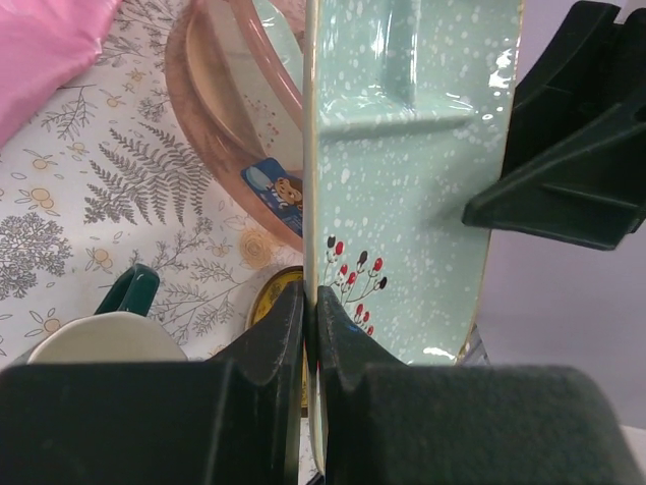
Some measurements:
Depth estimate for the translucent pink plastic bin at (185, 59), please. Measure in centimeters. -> I'd say 40.3 centimeters.
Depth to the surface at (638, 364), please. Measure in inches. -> About 23.5 inches from the camera.
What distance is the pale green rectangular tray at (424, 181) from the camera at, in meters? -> 0.187 meters, roughly.
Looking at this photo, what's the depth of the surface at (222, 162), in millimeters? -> Looks like 412 millimeters.
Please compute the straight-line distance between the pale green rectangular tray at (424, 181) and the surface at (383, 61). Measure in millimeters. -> It comes to 60 millimeters.
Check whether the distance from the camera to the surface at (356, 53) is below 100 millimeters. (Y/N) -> N
